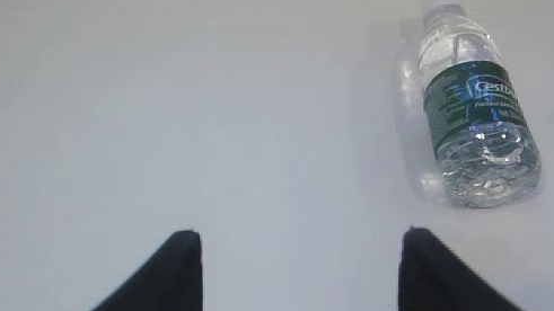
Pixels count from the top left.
From the tips of the fingers, how far forward along the approach axis is the green label at <471, 94>?
24.3 centimetres.

To grab the bottle at <485, 150>, do I steer left or right?
I'd say right.

Range to the bottle at <485, 150>?
Its depth is about 33.8 centimetres.

